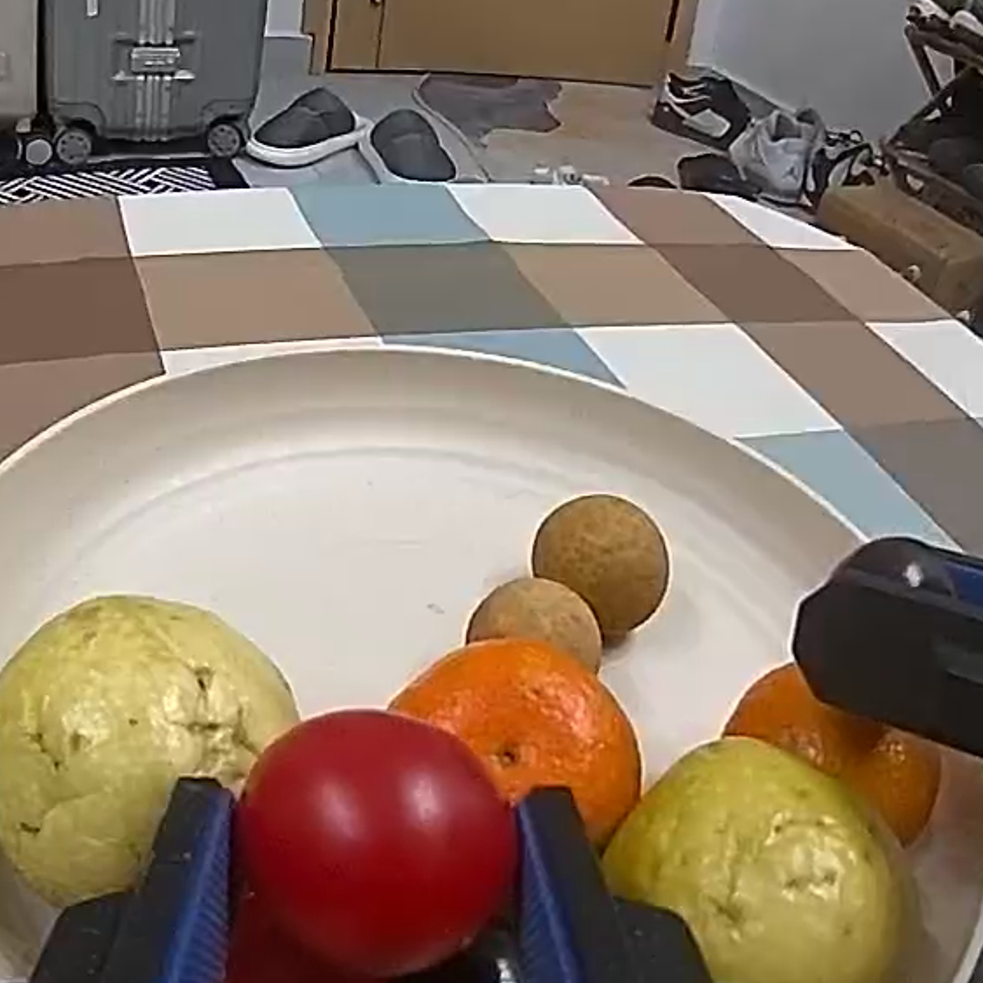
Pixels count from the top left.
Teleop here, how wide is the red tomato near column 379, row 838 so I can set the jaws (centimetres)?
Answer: About 2.7 centimetres, judging by the image.
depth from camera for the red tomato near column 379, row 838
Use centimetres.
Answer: 10.5 centimetres, roughly.
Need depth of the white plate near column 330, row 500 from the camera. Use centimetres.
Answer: I'd say 24.0 centimetres.
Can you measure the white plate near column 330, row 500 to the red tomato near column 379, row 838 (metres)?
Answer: approx 0.140 metres
